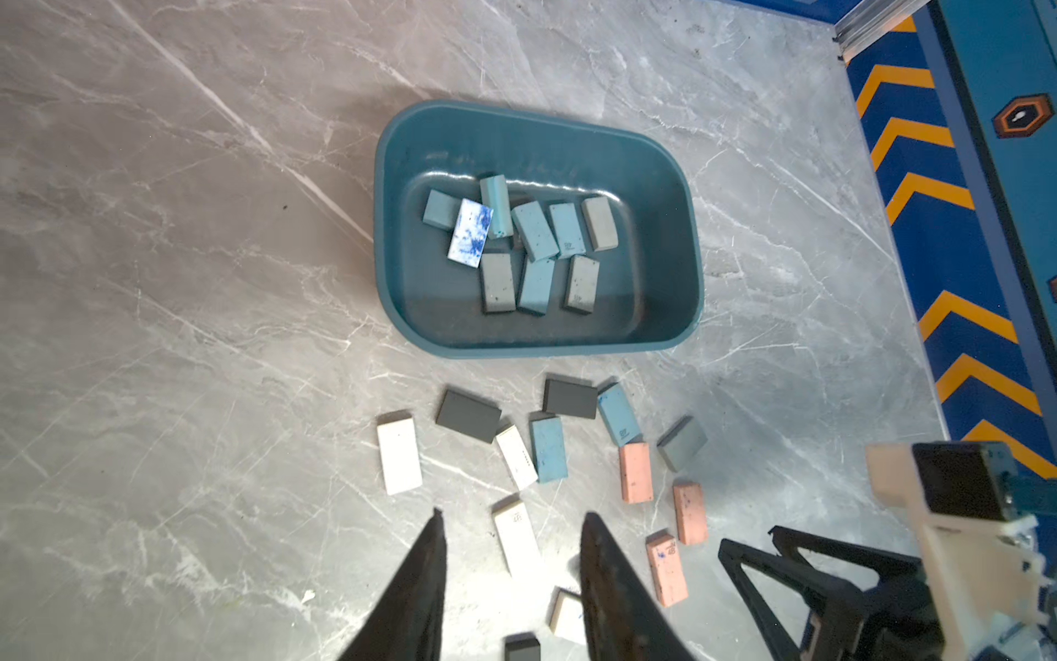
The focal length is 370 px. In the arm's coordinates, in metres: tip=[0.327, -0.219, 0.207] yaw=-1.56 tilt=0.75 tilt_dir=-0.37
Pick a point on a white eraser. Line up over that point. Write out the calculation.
White eraser: pixel (517, 543)
Going straight down, the gripper lands at: (431, 455)
Offset right in the picture ≈ 0.063 m
Offset up in the picture ≈ -0.060 m
Picture right, in the arm's axes = (cos(yaw), sin(yaw)) = (cos(-1.56), sin(-1.56)) = (0.011, -1.000)
Picture up, in the arm's axes = (-sin(yaw), cos(yaw)) = (1.000, 0.011)
Move = offset right · picture right + offset up · picture up = 0.063 · (0.011, -1.000) + (-0.060) · (1.000, 0.011) = (-0.059, -0.064) m
Target = tip + move = (0.327, -0.219) + (-0.059, -0.064) = (0.268, -0.283) m
Length of the move = √((-0.059)² + (-0.064)²) = 0.087 m
Lined up already (within 0.02 m)? 0.087 ≥ 0.02, so no
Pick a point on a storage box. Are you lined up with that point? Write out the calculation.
Storage box: pixel (537, 117)
Going straight down, the gripper lands at: (431, 455)
Offset right in the picture ≈ 0.057 m
Offset up in the picture ≈ 0.224 m
Picture right, in the arm's axes = (cos(yaw), sin(yaw)) = (cos(-1.56), sin(-1.56)) = (0.011, -1.000)
Picture up, in the arm's axes = (-sin(yaw), cos(yaw)) = (1.000, 0.011)
Move = offset right · picture right + offset up · picture up = 0.057 · (0.011, -1.000) + 0.224 · (1.000, 0.011) = (0.225, -0.055) m
Target = tip + move = (0.327, -0.219) + (0.225, -0.055) = (0.552, -0.274) m
Length of the move = √(0.225² + (-0.055)²) = 0.232 m
Lined up (within 0.02 m)? 0.232 ≥ 0.02, so no
